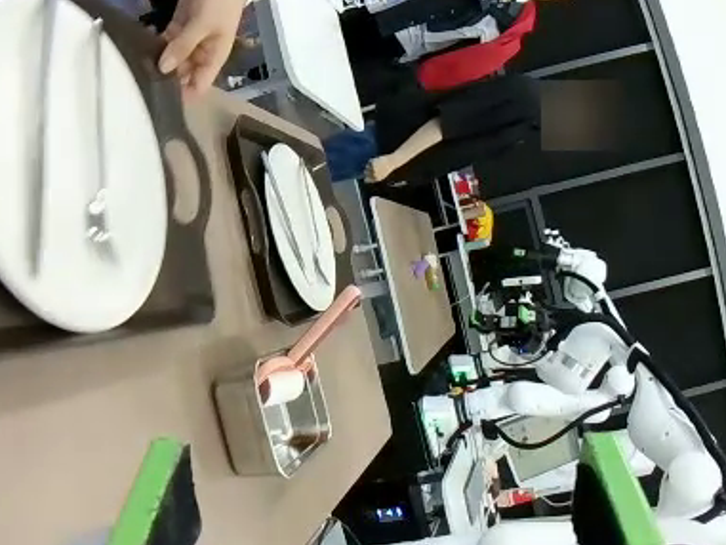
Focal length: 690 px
Prompt: Which is nearer to us in this shot, the spot at pixel (x=620, y=479) or the spot at pixel (x=242, y=483)?
(a) the spot at pixel (x=242, y=483)
(b) the spot at pixel (x=620, y=479)
Response: b

Prompt: How far off is the spot at pixel (x=406, y=235) from whoever took this picture?
(a) 5.4 feet
(b) 13.0 feet
(c) 8.4 feet
(d) 3.5 feet
Response: c

Prompt: does the spot at pixel (x=145, y=14) exceed 4.9 feet in distance from the camera
(a) No
(b) Yes
Response: b

Prompt: What distance separates the spot at pixel (x=505, y=4) from the camera?
(a) 3.7 feet
(b) 2.4 feet
(c) 5.8 feet
(d) 9.2 feet
Response: d

Prompt: I need to know which is nearer the camera, the spot at pixel (x=103, y=138) or the spot at pixel (x=627, y=241).
(a) the spot at pixel (x=627, y=241)
(b) the spot at pixel (x=103, y=138)
Response: b

Prompt: What's the length of the vector from the spot at pixel (x=620, y=479) to the spot at pixel (x=103, y=138)?
(a) 3.3 feet
(b) 1.7 feet
Response: b

Prompt: how far apart the spot at pixel (x=242, y=483) and the spot at pixel (x=627, y=241)
(a) 10.3 feet
(b) 14.5 feet
(c) 20.4 feet
Response: b

